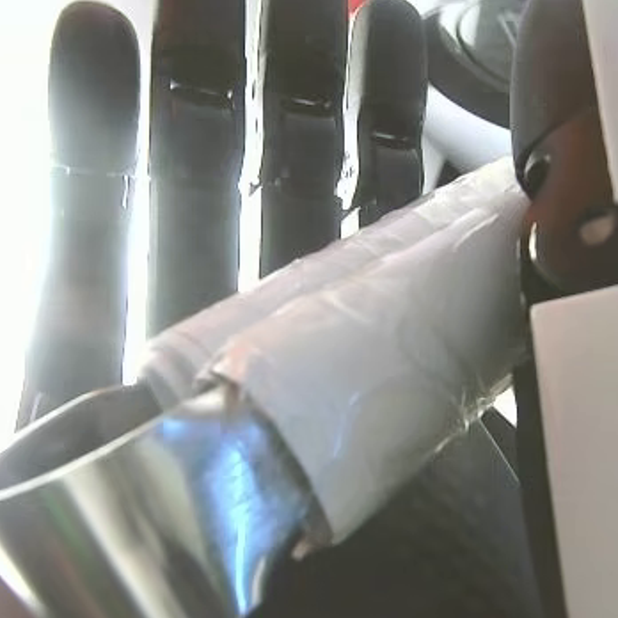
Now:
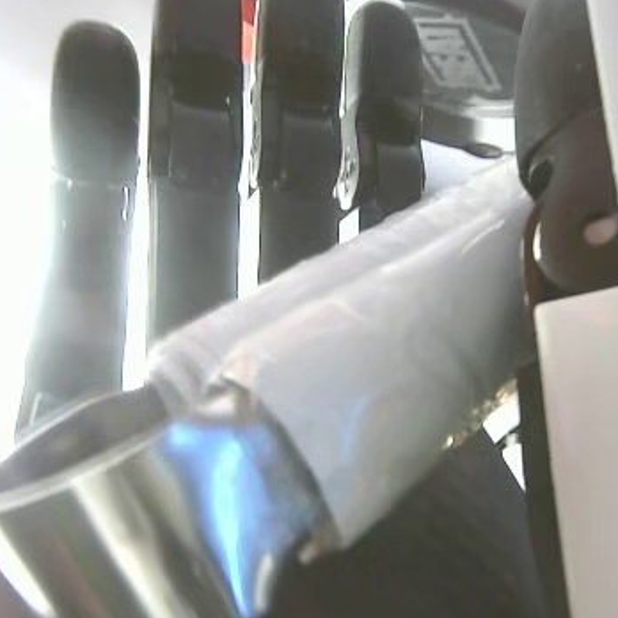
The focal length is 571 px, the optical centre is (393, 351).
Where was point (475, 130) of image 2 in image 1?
hidden
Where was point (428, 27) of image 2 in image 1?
hidden
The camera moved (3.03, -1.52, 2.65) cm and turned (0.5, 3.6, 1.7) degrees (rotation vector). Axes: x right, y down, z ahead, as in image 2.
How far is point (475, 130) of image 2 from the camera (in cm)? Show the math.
In image 1: hidden, so can't triangulate
Depth: about 33.6 cm
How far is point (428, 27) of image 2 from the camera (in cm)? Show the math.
In image 1: hidden, so can't triangulate
Depth: about 27.0 cm
